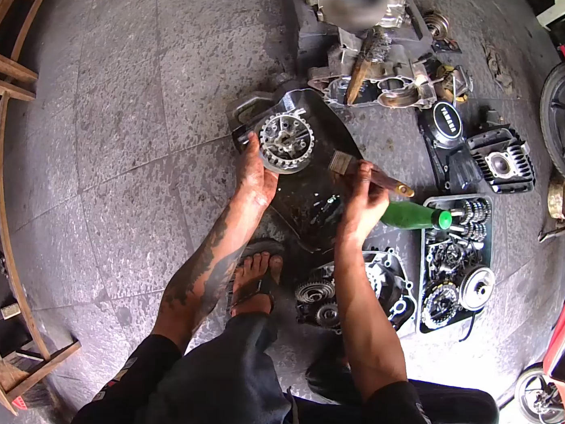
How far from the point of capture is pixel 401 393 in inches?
8.85

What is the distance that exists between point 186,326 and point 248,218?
7.26 inches

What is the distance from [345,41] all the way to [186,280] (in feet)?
1.53

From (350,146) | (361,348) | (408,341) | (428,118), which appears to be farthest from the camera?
(408,341)

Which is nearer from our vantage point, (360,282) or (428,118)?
(360,282)

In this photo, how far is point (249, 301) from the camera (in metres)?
0.48

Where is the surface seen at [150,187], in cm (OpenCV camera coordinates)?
(-30.2, -5.8, 51.2)

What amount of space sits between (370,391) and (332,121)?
0.46 metres

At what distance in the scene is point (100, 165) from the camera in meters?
0.50

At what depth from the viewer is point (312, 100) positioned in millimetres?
481

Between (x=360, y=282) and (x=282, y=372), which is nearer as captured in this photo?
(x=360, y=282)

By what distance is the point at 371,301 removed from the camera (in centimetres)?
32.1

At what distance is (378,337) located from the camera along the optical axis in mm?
292

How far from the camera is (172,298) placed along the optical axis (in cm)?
31.2

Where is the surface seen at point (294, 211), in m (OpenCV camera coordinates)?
(0.026, -0.002, 0.534)

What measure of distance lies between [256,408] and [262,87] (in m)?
0.56

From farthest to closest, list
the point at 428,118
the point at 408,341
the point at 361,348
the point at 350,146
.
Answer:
the point at 408,341 > the point at 428,118 > the point at 350,146 > the point at 361,348

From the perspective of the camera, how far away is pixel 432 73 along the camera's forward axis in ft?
1.70

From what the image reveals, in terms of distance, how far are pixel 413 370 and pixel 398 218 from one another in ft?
1.71

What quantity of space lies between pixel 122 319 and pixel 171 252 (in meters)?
0.26

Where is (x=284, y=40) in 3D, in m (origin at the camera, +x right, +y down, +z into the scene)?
(0.005, -0.426, 0.515)

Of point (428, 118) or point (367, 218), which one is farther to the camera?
point (428, 118)

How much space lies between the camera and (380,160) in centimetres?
53.0
